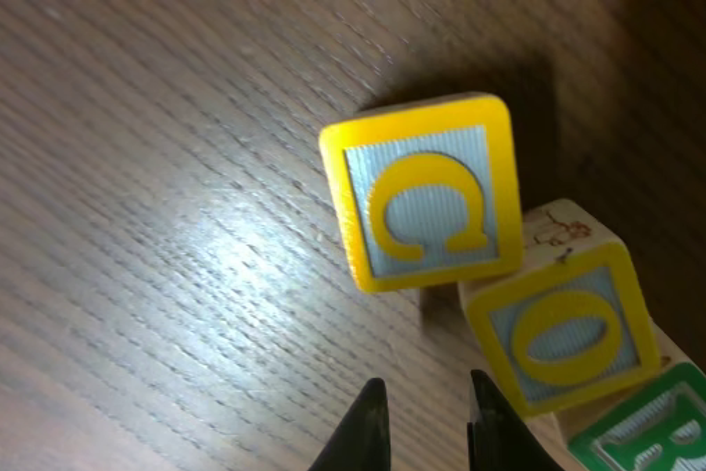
- Packing a shelf left to right in the order shown in the photo, does the yellow-faced cube at (417,157) go in after or before the block at (674,439)?
- before
- If a divider were set up midway between the yellow-faced cube at (417,157) and the block at (674,439), which compartment would the block at (674,439) end up in, from the camera's view: right or left?
- right
